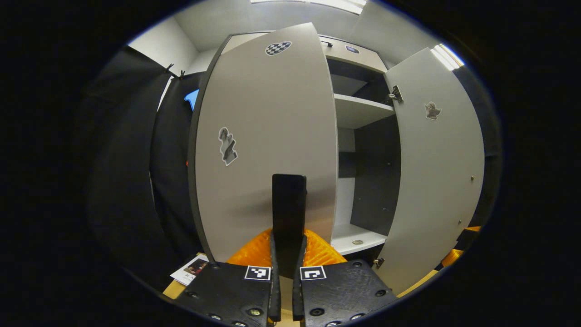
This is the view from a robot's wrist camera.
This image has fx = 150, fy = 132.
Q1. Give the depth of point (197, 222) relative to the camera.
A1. From the lens, point (197, 222) is about 0.226 metres away.

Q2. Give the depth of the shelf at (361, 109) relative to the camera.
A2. From the lens, the shelf at (361, 109) is about 0.326 metres away.

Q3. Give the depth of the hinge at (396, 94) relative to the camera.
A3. From the lens, the hinge at (396, 94) is about 0.264 metres away.

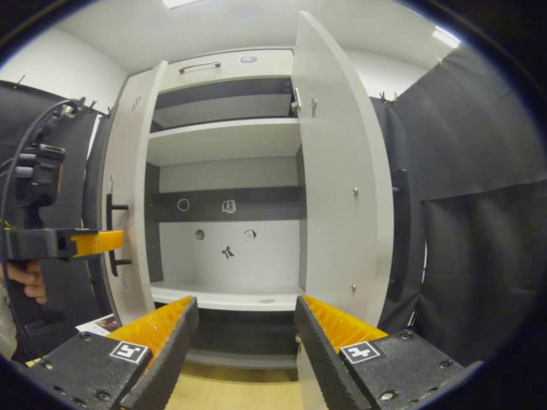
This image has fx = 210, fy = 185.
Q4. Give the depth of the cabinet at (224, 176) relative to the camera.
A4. From the lens, the cabinet at (224, 176) is about 0.670 metres away.

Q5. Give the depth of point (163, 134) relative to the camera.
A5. From the lens, point (163, 134) is about 0.395 metres away.

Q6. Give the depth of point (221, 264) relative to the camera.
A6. From the lens, point (221, 264) is about 0.666 metres away.

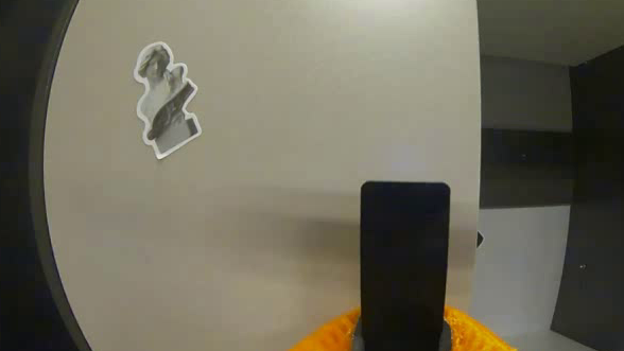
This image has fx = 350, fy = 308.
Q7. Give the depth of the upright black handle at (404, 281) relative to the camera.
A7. From the lens, the upright black handle at (404, 281) is about 0.102 metres away.

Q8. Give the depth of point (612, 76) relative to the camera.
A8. From the lens, point (612, 76) is about 0.266 metres away.

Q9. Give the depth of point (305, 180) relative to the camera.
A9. From the lens, point (305, 180) is about 0.141 metres away.

